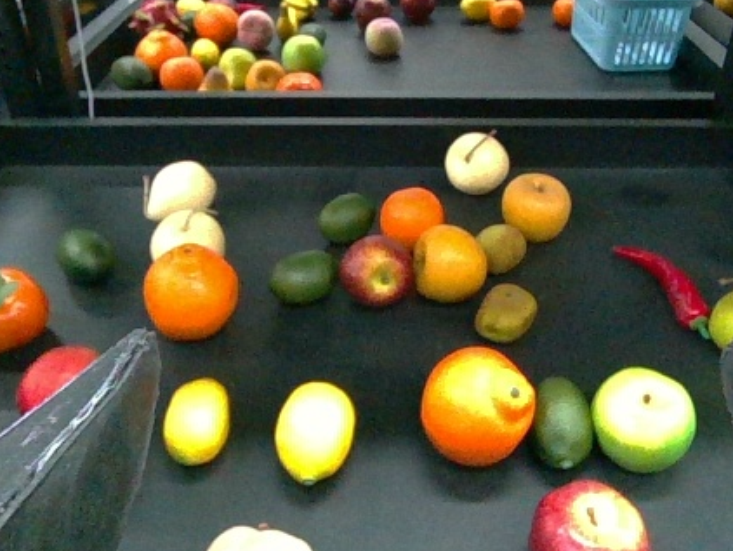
Which side of centre, left or right, is the only one the green apple seen at (643, 419) is present in? -> Right.
To move the red chilli farther from the middle of the picture, which way would it have to go, right or left? -> Right.
Would the red chilli lead if the red apple seen at (587, 543) and the red chilli got reeled in toward the camera together? -> No.
If a radar at the camera scanned the scene, which of the red chilli or the red apple seen at (587, 543) would give the shorter echo delay? -> The red apple.
